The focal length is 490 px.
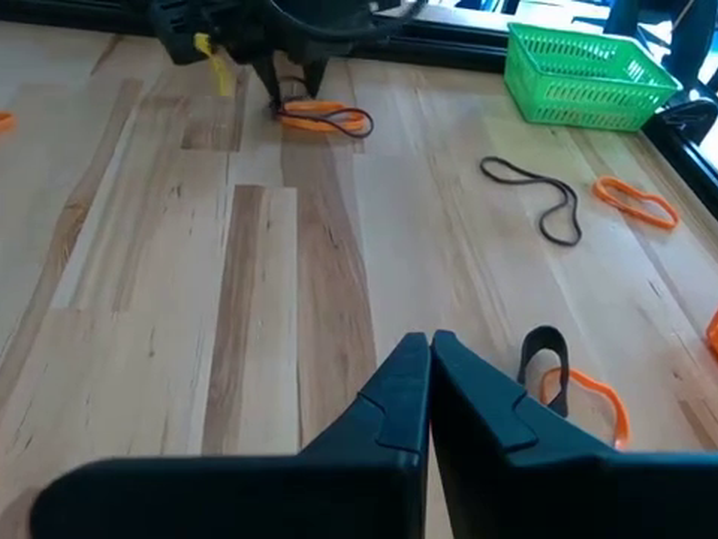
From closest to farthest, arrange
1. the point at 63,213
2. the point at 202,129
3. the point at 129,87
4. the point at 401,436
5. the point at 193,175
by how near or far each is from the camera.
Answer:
the point at 401,436, the point at 63,213, the point at 193,175, the point at 202,129, the point at 129,87

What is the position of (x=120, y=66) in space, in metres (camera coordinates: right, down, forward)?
(-0.212, -0.181, 0.443)

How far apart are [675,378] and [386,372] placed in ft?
0.93

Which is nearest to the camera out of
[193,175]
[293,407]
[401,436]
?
[401,436]

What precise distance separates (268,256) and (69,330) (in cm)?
11.4

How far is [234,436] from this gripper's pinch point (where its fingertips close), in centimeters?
15.9

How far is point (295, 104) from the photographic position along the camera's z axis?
438 mm

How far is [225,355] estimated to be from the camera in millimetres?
262

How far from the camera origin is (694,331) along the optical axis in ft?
1.03

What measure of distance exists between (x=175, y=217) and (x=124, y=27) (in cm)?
27.8

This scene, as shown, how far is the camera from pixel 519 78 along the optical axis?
1.561 feet

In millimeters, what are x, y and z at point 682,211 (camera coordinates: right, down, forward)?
(282, -50, 404)

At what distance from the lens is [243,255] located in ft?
1.02

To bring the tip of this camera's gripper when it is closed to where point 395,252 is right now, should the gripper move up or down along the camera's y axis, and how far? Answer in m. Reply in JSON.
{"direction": "up", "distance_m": 0.030}

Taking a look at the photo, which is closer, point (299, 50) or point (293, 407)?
point (293, 407)

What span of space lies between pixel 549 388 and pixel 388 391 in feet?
0.75

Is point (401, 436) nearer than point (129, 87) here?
Yes

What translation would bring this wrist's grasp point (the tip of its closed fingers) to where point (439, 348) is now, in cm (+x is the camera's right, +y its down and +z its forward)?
(-0.2, -0.3, -1.5)

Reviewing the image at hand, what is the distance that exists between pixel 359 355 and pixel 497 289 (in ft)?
0.35

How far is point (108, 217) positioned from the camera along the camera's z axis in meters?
0.32

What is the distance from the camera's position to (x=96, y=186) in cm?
33.5

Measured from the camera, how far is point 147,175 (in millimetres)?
349

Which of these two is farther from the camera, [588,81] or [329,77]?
[329,77]

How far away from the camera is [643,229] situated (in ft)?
1.25

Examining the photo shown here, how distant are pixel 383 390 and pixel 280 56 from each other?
48.9 centimetres

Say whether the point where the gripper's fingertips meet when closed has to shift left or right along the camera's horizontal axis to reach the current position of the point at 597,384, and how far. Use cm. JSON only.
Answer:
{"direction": "right", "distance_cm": 11.9}

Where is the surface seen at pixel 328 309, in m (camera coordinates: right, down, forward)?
(-0.018, 0.023, 0.291)
